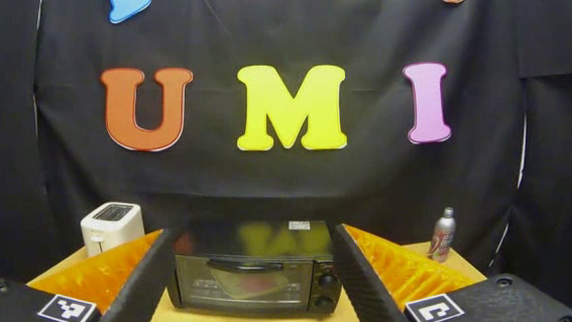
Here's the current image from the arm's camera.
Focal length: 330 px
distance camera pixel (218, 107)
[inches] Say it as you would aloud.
Thirty-five inches
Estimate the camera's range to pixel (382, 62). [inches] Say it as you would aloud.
Thirty-six inches
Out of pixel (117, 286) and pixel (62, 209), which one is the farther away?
Pixel (62, 209)
